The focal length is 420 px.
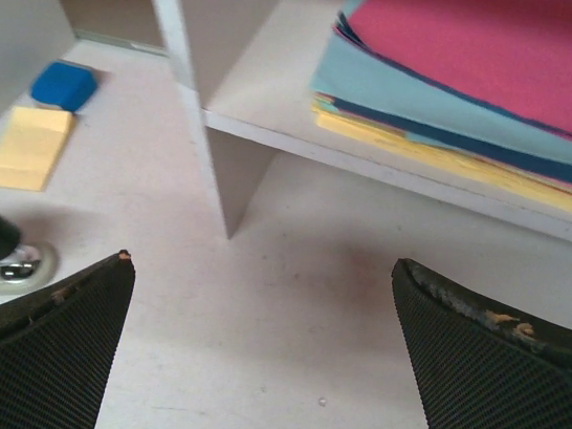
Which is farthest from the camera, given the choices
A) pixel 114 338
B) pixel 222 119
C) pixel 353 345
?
pixel 353 345

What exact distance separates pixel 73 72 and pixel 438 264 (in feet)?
1.11

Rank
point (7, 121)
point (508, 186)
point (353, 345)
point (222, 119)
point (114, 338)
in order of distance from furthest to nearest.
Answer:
1. point (7, 121)
2. point (353, 345)
3. point (222, 119)
4. point (508, 186)
5. point (114, 338)

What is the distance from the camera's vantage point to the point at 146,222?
0.30 meters

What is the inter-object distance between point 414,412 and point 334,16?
225 mm

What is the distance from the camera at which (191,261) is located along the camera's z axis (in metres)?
0.28

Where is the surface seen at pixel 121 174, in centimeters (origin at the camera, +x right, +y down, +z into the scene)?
(-13.1, -3.2, 32.3)

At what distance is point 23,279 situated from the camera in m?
0.27

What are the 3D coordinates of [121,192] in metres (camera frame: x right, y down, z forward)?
(-0.127, -0.017, 0.314)

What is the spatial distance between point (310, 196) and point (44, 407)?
0.798ft

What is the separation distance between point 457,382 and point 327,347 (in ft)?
0.52

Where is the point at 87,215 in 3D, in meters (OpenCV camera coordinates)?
(-0.148, 0.001, 0.302)

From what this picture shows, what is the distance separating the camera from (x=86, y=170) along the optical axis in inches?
12.80

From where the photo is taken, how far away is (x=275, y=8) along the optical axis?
0.757 ft

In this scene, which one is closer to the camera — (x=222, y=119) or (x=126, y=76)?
(x=222, y=119)

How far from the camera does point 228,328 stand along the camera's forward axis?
0.26 meters

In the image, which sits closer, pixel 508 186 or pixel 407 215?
pixel 508 186

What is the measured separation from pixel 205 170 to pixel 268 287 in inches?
3.65

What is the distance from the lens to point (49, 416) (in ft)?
0.30

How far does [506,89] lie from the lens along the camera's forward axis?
18.1 centimetres

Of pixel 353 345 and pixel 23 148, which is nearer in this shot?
pixel 353 345

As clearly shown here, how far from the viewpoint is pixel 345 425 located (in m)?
0.23

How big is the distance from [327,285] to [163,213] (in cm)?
13.0
